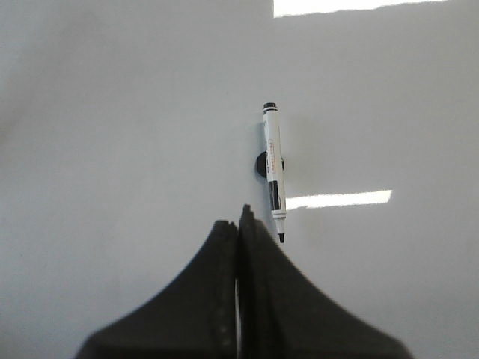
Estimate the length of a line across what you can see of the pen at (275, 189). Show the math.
True span ≈ 13.8 cm
Endpoints: (269, 102), (280, 241)
Apparent span = √((280 − 269)² + (241 − 102)²) = 139 px
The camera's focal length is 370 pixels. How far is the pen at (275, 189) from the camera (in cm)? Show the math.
Distance from the camera = focal length × true span ÷ apparent span = 370 × 13.8 ÷ 139 = 36.7 cm
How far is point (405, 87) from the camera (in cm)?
39.8
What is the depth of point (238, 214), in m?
0.373
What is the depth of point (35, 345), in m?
0.350
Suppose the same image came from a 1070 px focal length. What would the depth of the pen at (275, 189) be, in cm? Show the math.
Distance from the camera = focal length × true span ÷ apparent span = 1070 × 13.8 ÷ 139 = 106.2 cm
